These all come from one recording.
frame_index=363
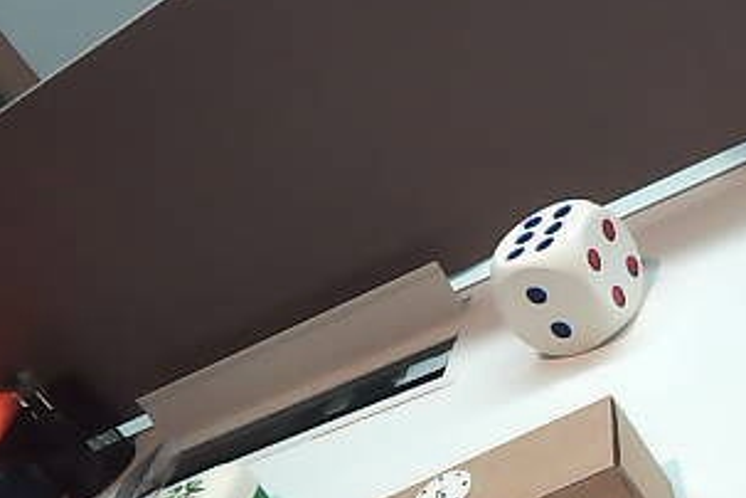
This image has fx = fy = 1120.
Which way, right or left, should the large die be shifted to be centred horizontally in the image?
left
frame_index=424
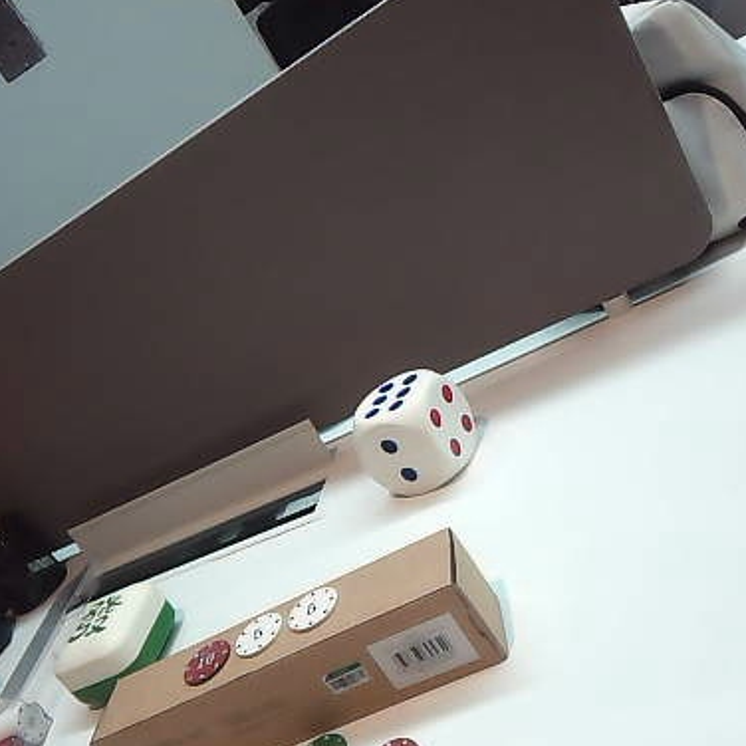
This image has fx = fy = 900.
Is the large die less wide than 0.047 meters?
no
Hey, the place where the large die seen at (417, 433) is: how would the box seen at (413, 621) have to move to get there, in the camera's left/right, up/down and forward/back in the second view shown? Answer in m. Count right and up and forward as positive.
(0.023, 0.123, 0.192)
